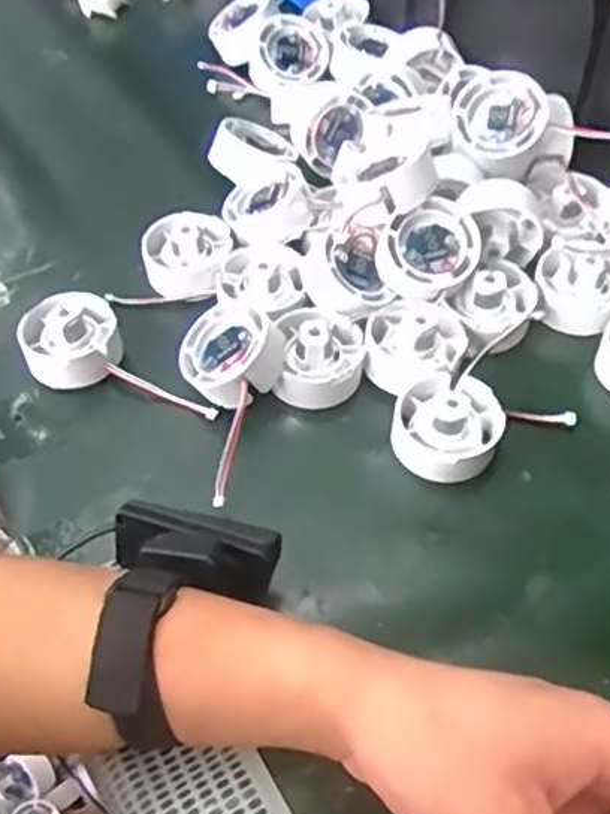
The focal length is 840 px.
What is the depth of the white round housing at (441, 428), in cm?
43.3
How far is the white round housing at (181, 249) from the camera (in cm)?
51.2
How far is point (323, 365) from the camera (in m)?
0.448
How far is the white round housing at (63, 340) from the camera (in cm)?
47.8
